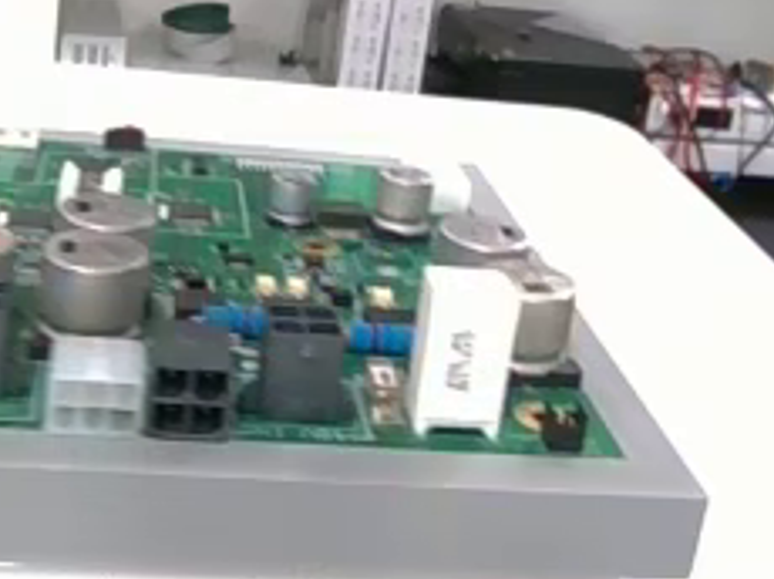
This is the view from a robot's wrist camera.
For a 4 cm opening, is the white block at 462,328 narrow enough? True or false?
True.

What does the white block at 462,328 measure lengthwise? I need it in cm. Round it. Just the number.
3

